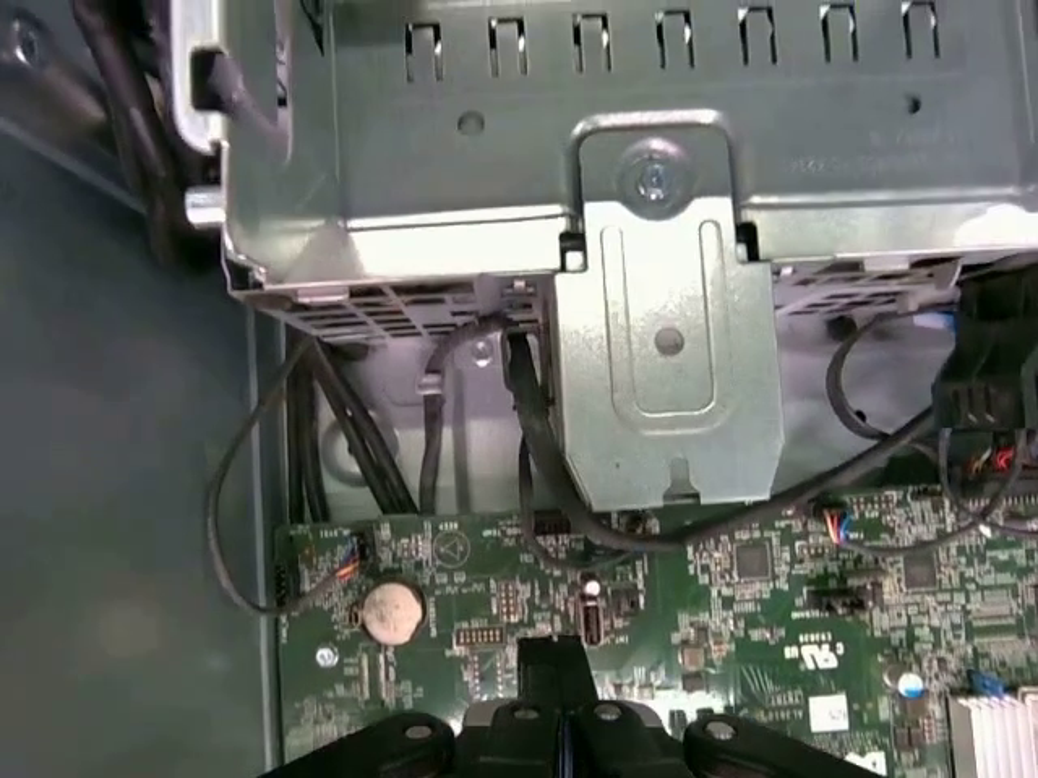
A point one quarter of the way from the coin battery seen at (390, 610) toward the metal drive cage lies on which side of the coin battery seen at (390, 610), left or right?
right
In the OpenGL convention, where the camera looks down the negative z axis, which object has a z value nearer to zero, the metal drive cage or the coin battery seen at (390, 610)?
the metal drive cage
If you flipped this picture across its horizontal axis, on which side of the coin battery seen at (390, 610) would the metal drive cage be: left or right?
right
If the image is read out row by row starting from the top, is the metal drive cage reached before the coin battery seen at (390, 610)?
yes
